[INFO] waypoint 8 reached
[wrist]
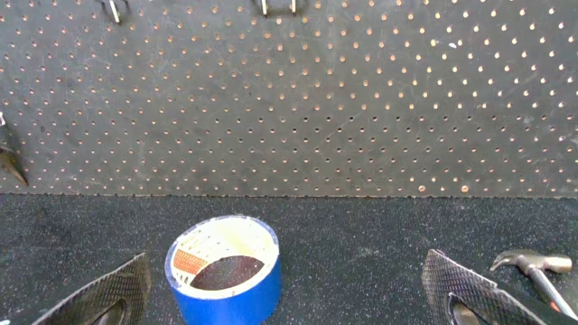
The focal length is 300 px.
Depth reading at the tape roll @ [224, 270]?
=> About 28.4 centimeters
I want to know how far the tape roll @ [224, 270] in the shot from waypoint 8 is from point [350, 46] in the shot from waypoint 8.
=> About 25.2 centimeters
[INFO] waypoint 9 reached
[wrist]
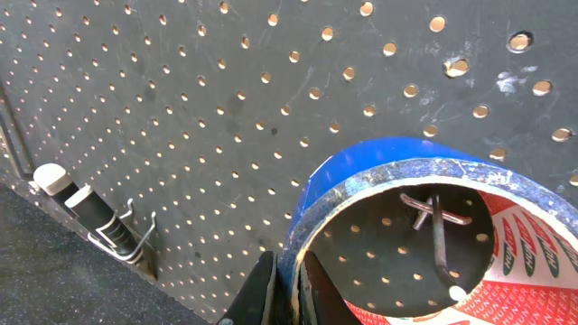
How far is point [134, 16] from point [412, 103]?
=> About 16.4 centimeters
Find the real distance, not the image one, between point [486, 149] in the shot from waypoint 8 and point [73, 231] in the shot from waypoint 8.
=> About 48.1 centimeters
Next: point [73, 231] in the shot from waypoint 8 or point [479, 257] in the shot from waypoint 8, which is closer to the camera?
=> Point [479, 257] in the shot from waypoint 8
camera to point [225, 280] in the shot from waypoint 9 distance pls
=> About 24.3 centimeters
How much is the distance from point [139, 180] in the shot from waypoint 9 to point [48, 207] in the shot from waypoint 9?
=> About 22.4 centimeters
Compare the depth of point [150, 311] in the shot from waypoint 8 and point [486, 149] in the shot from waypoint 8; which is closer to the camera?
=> Point [150, 311] in the shot from waypoint 8
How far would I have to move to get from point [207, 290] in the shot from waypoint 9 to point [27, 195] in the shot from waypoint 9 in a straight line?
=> About 30.2 centimeters
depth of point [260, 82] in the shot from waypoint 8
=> About 31.9 centimeters
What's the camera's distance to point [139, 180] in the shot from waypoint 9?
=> About 24.1 centimeters
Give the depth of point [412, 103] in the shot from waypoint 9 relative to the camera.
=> About 12.6 centimeters
